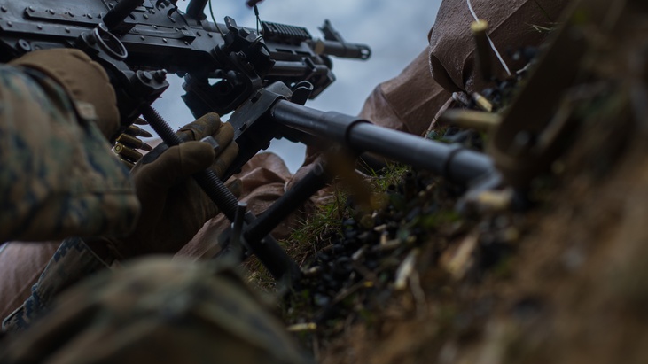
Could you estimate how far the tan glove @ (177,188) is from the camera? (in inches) 61.1 in.
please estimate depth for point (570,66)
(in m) 1.014 m.
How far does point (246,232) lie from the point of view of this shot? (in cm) 138.4 cm.
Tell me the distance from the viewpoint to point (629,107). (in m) 0.918 m.
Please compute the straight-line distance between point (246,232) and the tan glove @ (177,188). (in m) 0.194 m.
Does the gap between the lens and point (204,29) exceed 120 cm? Yes.
